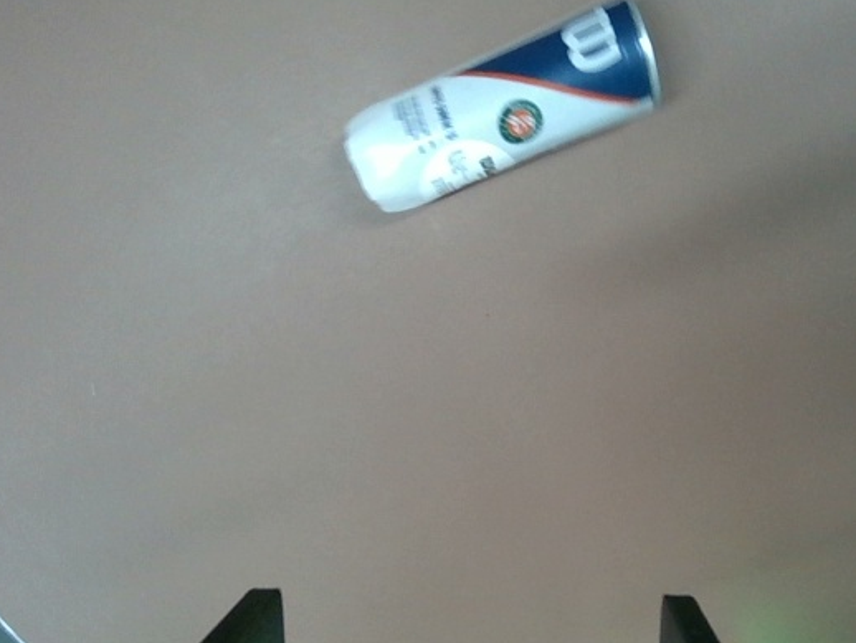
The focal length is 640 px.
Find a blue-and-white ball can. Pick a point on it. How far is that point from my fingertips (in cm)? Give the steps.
Where the fingertips would meet: pixel (474, 631), depth ≈ 16.4 cm
Blue-and-white ball can: pixel (501, 126), depth ≈ 42.3 cm
Ahead = object depth - fingertip depth = 42.3 - 16.4 = 25.9 cm
Right of the fingertips ≈ 0.2 cm
Down from the fingertips ≈ -23.6 cm
Straight-line distance = √(ahead² + right² + down²) = √(25.9² + 0.2² + (-23.6)²) = 35.0 cm
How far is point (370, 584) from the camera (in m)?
0.650
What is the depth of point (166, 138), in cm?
49.5
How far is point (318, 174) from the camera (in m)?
0.503
